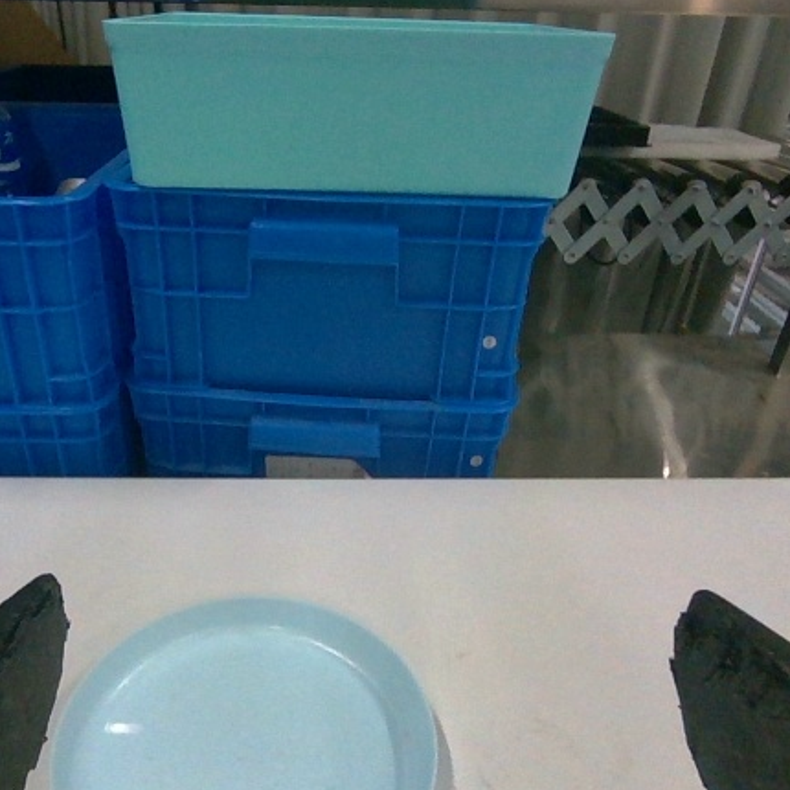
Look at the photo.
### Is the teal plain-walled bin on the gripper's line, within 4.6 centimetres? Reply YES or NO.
YES

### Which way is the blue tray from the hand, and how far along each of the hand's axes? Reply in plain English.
Move the gripper 4.2 centimetres left, 24.6 centimetres down and 16.8 centimetres forward.

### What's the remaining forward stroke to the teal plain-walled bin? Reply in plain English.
That'd be 43.2 centimetres.

